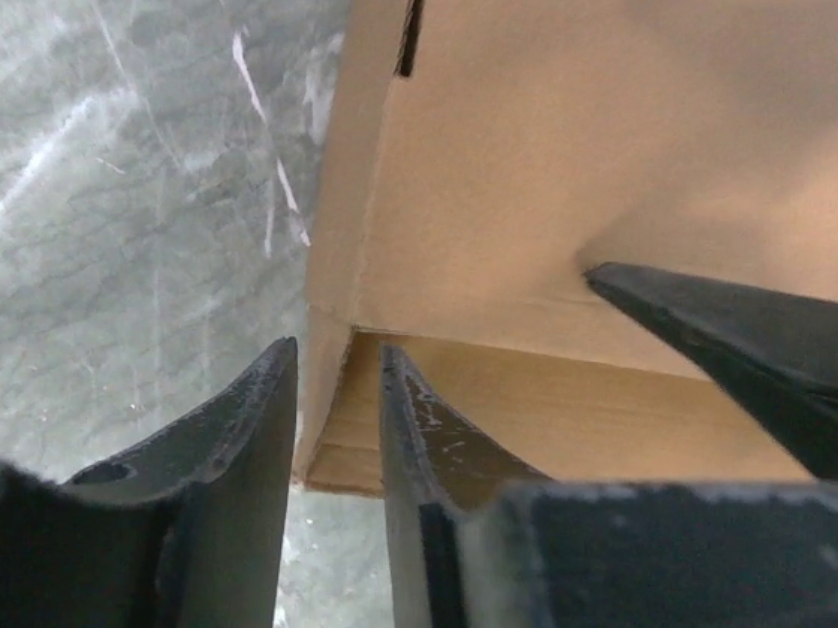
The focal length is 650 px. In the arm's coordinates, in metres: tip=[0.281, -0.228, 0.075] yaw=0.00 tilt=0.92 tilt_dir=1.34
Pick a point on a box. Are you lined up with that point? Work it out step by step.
Box: pixel (713, 115)
Where the gripper would land, going straight down: (329, 349)
Gap right in the picture ≈ 0.105 m
Gap up in the picture ≈ 0.062 m
Picture right, in the arm's axes = (cos(yaw), sin(yaw)) = (cos(0.00), sin(0.00)) = (1.000, 0.000)
Picture up, in the arm's axes = (-sin(yaw), cos(yaw)) = (0.000, 1.000)
Move = gap right × picture right + gap up × picture up = 0.105 × (1.000, 0.000) + 0.062 × (0.000, 1.000) = (0.105, 0.062) m
Target = tip + move = (0.281, -0.228) + (0.105, 0.062) = (0.386, -0.166) m
Distance to move = √(0.105² + 0.062²) = 0.122 m
Lined up (within 0.02 m)? 0.122 ≥ 0.02, so no
